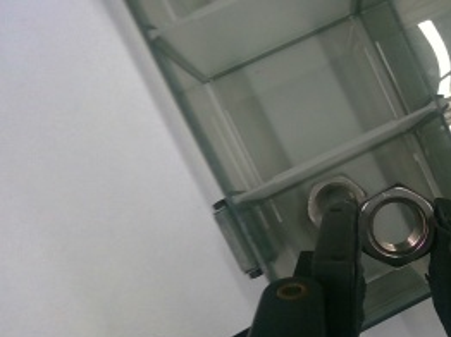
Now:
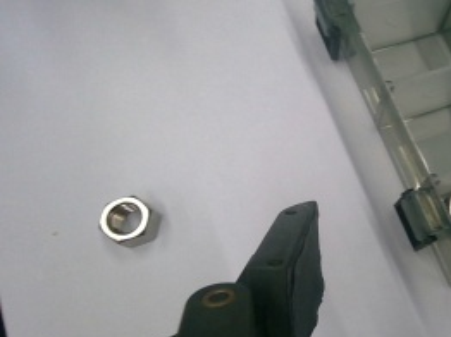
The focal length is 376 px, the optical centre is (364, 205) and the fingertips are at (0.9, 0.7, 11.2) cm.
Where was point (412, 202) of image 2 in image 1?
[228, 218]
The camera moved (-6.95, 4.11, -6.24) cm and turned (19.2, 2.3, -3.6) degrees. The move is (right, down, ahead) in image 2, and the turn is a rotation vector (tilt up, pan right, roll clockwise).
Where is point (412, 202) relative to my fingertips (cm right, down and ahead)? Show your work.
Match in image 1: (228, 218)
Lens distortion: small
Without the rotation = (228, 218) rotated by (-19.2, -2.3, 3.6) degrees = (196, 342)
Shift in x = 196 - 412 = -216 px
Pixels from centre = 196 - 364 = -168 px
Depth = (focal length × move right - pixels from centre × move ahead) / shift = (376 × (-6.95) - (-168) × (-6.24)) / (-216) = (-2613.2 - 1048.32) / (-216) = -3661.52 / (-216) = 17.0 cm
Right of the camera = (x - centre x) × depth / focal length = (412 - 364) × 17.0 / 376 = 2.2 cm
Down from the camera = (y - centre y) × depth / focal length = (202 - 205) × 17.0 / 376 = -0.1 cm
From the fingertips = (right, down, depth) - fingertips = (2.2, -0.1, 17.0) - (0.9, 0.7, 11.2) = (1.3, -0.8, 5.8) cm
Between the fingers? no
